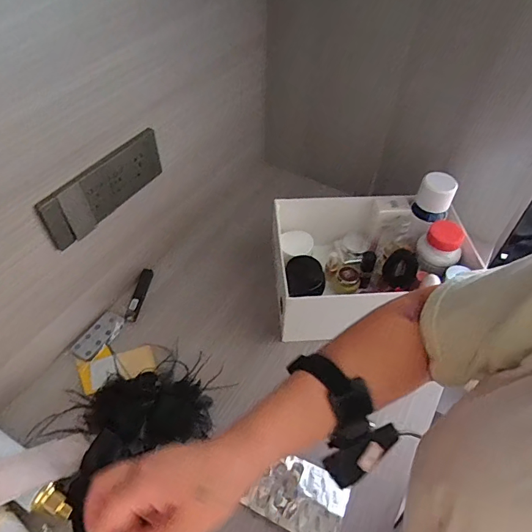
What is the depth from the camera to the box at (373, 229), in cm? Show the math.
Edges: (273, 233), (423, 233)
Real span across the line of sight ≈ 23.9 cm
Apparent span = 423 - 273 = 150 px
Focal length ≈ 420 px
Depth = focal length * real span / apparent span = 420 * 23.9 / 150 = 66.9 cm
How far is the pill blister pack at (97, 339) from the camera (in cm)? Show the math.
Edges: (76, 358), (119, 315)
Real span across the line of sight ≈ 9.3 cm
Apparent span = sqrt((119 - 76)^2 + (358 - 315)^2) = 61 px
Depth = focal length * real span / apparent span = 420 * 9.3 / 61 = 64.0 cm
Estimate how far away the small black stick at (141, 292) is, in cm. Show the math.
Edges: (148, 268), (128, 322)
Real span across the line of sight ≈ 9.4 cm
Apparent span = sqrt((148 - 128)^2 + (322 - 268)^2) = 58 px
Depth = focal length * real span / apparent span = 420 * 9.4 / 58 = 68.1 cm
